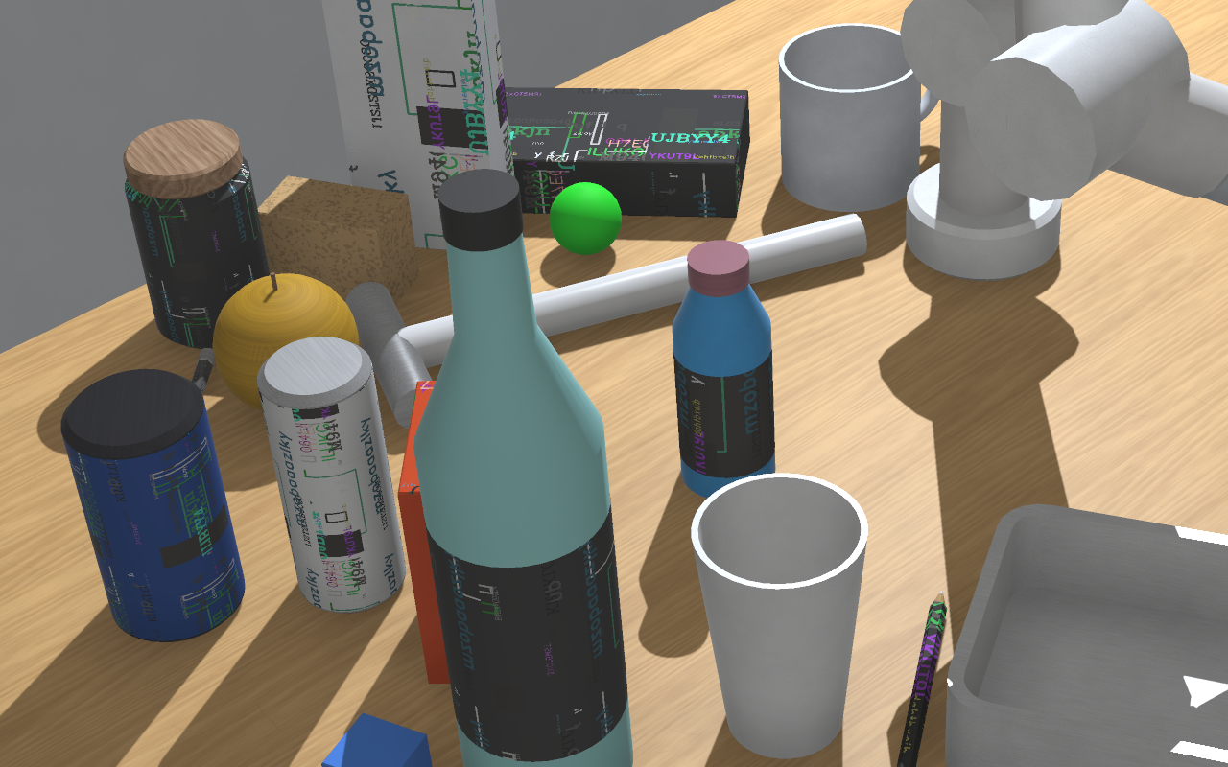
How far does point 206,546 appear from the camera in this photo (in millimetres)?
1046

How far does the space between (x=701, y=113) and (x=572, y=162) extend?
0.302ft

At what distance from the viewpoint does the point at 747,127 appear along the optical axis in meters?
1.389

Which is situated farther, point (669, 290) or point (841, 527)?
point (669, 290)

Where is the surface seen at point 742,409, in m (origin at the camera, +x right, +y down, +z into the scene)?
(0.063, 0.013, 1.094)

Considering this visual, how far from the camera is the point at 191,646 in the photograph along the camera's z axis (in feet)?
3.505

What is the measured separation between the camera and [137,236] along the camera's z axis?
4.045 feet

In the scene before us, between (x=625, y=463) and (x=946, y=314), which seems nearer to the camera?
(x=625, y=463)

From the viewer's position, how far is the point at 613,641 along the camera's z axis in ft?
3.042

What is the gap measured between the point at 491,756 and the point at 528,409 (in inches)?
7.12

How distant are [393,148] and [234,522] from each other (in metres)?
0.268

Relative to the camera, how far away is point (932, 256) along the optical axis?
127.0 centimetres

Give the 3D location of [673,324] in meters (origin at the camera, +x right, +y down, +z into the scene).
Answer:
(0.030, -0.029, 1.091)

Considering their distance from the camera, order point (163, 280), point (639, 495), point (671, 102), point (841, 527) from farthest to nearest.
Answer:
1. point (671, 102)
2. point (163, 280)
3. point (639, 495)
4. point (841, 527)

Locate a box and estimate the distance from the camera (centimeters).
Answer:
(631, 147), 133.8 centimeters

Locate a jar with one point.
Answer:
[193,223]

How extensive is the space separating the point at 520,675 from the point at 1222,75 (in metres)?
0.752

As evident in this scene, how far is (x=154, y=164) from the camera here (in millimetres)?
1206

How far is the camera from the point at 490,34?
4.138ft
